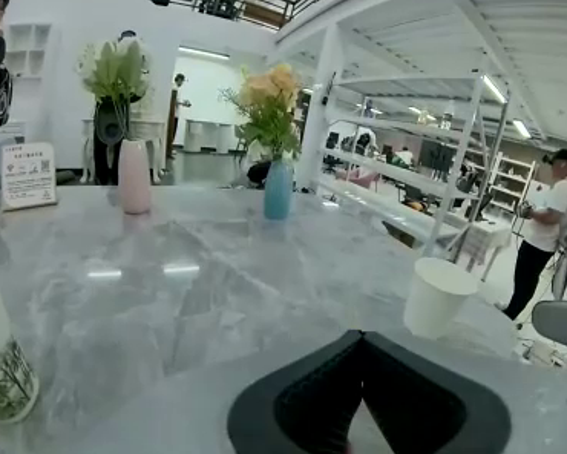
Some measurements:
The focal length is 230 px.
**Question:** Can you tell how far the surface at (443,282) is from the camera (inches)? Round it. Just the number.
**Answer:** 8

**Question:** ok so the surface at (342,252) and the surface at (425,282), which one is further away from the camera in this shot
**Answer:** surface at (342,252)

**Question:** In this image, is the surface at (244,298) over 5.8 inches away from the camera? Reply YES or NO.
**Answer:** YES

